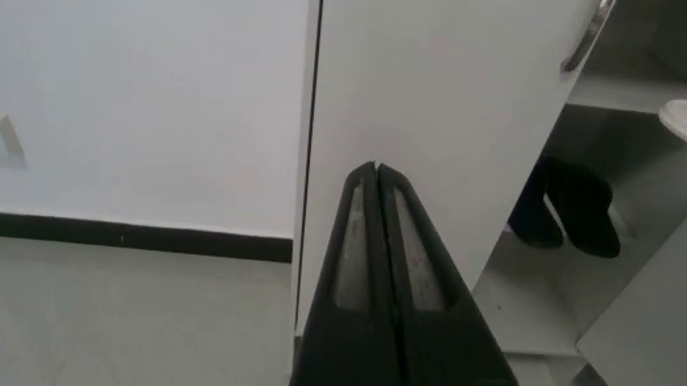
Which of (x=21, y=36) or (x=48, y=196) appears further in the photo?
(x=48, y=196)

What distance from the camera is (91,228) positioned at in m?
0.814

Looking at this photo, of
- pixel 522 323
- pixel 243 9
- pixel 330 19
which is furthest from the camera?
pixel 522 323

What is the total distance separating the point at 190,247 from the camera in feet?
2.758

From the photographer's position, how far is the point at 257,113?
0.672 metres

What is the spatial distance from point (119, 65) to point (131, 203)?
10.53 inches

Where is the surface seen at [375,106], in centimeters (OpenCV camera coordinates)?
(2.7, -7.4, 37.1)

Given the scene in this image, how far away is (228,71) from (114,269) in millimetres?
455

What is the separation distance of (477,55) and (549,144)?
41.2cm

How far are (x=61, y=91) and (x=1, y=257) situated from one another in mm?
384

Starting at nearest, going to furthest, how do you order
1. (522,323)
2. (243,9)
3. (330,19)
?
(330,19)
(243,9)
(522,323)

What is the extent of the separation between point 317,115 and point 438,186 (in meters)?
0.145

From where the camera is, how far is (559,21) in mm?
333

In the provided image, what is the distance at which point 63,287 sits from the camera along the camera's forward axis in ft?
2.531

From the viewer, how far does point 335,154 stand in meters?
0.400

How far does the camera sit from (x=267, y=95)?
65.2 centimetres

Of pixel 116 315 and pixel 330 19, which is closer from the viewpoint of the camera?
pixel 330 19

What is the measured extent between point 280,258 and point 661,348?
61.9 cm

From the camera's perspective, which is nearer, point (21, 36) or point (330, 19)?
point (330, 19)

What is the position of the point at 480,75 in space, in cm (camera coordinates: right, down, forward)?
(11.3, -9.7, 35.9)

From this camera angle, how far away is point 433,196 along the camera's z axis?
0.441m

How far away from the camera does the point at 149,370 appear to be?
67.9cm

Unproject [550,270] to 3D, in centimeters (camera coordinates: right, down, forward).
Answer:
(37.0, 13.9, 77.1)
